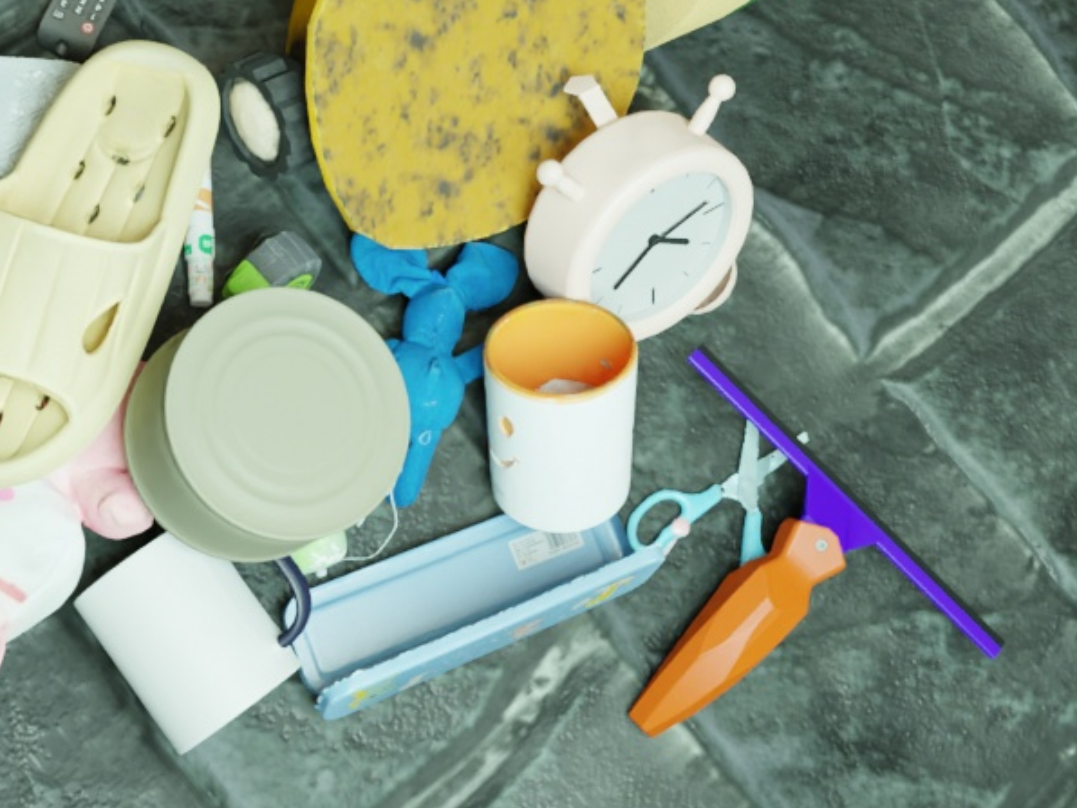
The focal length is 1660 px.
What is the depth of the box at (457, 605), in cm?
91.3
